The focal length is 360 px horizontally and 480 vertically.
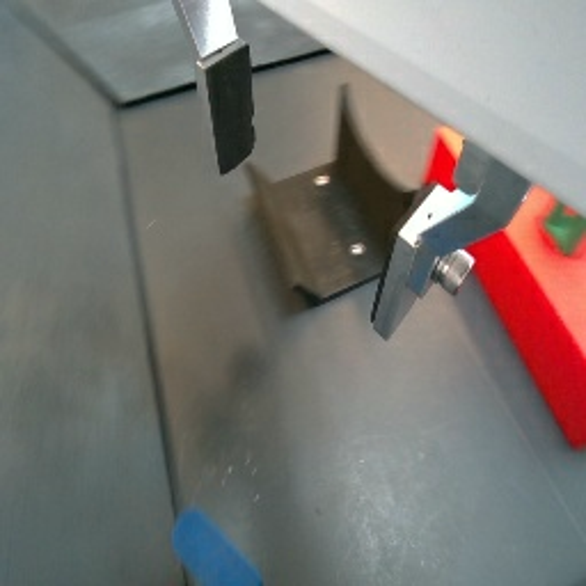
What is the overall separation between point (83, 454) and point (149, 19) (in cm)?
42.6

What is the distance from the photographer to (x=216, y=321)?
31.1cm

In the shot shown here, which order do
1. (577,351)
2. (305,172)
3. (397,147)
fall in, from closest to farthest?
(577,351) → (305,172) → (397,147)

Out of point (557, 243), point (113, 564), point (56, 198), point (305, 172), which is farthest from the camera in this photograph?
point (305, 172)

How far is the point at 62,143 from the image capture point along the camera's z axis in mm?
341

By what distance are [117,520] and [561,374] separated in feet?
1.02

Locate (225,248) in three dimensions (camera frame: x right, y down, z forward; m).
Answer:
(-0.059, -0.032, 0.347)

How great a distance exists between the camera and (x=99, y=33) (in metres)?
0.45

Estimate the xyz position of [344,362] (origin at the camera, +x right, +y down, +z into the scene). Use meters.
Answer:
(0.048, 0.043, 0.293)

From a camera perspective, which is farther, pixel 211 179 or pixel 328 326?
pixel 211 179

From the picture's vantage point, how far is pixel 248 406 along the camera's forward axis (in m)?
0.28

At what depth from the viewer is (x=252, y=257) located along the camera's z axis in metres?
0.34

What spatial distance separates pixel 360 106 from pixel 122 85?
301 millimetres

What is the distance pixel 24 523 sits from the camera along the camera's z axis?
17.9 cm

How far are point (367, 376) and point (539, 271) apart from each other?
143mm

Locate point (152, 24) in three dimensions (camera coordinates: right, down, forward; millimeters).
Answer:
(-175, -263, 461)

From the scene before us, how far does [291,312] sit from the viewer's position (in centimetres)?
31.5

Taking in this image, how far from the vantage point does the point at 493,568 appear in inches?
8.96

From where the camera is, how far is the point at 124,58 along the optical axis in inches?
17.81

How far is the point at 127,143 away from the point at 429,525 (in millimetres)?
419

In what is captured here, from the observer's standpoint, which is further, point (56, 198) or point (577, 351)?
point (56, 198)

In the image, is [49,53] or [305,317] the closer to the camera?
[305,317]

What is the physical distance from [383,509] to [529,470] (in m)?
0.11
